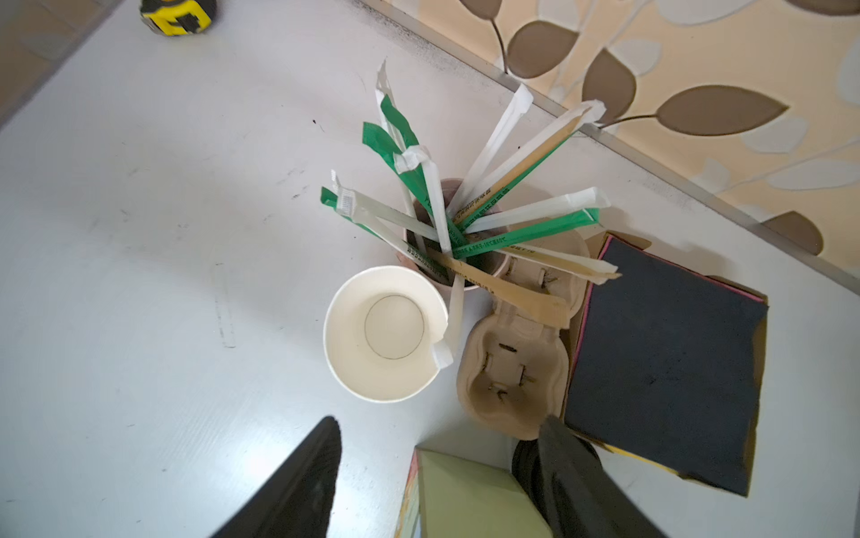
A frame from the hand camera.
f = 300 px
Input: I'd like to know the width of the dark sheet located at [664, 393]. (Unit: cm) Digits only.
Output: 20.3
